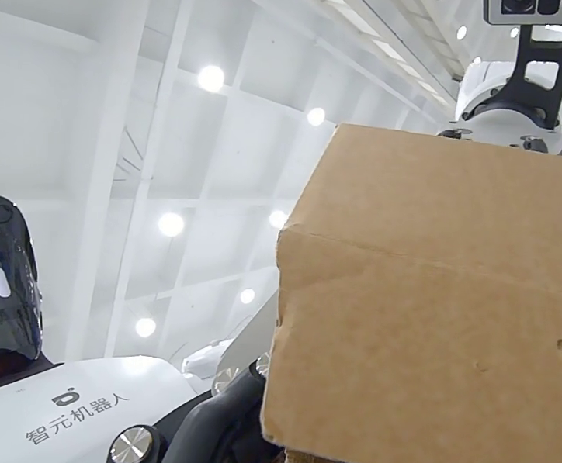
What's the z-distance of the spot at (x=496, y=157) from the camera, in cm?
10cm
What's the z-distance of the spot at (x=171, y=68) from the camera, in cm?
336cm
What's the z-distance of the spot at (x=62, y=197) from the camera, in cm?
323cm
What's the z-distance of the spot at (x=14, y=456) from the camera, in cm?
27cm
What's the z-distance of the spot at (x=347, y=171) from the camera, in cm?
9cm
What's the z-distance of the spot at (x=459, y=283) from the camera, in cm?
6cm
